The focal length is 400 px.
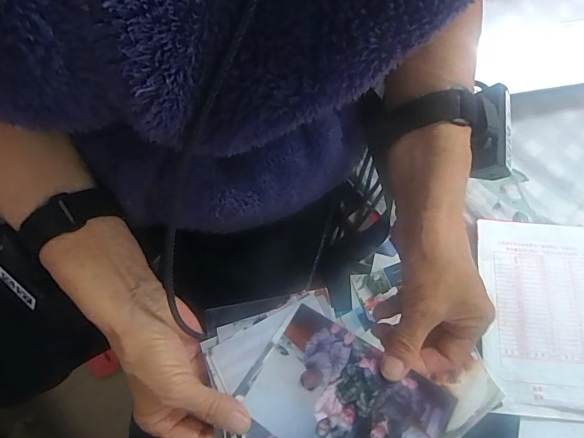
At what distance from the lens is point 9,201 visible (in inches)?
10.56

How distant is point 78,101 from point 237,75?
0.068 metres

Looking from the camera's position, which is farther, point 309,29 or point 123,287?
point 123,287

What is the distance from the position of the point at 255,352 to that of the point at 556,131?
0.450 meters

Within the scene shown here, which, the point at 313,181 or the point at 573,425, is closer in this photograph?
the point at 313,181

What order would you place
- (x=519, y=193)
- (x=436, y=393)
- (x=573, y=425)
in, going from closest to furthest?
(x=436, y=393), (x=573, y=425), (x=519, y=193)

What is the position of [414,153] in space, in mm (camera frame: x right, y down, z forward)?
(88, -47, 294)

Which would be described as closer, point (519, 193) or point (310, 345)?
point (310, 345)

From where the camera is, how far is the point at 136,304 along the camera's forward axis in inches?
11.02

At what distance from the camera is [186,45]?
0.512 feet

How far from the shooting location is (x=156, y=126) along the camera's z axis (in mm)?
180

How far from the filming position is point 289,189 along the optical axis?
1.049ft

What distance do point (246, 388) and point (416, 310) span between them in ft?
0.440

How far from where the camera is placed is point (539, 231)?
0.442 m

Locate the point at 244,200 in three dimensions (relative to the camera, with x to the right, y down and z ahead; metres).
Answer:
(-0.037, -0.014, 0.308)

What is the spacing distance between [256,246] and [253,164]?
0.113m

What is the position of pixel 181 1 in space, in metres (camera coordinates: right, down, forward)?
(-0.039, -0.076, 0.141)

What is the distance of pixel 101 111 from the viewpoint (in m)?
0.180

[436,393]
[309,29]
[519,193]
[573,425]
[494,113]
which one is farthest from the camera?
[519,193]

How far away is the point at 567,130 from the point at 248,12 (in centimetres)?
49.0

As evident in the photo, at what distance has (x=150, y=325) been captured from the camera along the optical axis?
0.275 m

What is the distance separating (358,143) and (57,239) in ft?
0.826

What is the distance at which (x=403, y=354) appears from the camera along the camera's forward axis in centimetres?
27.8
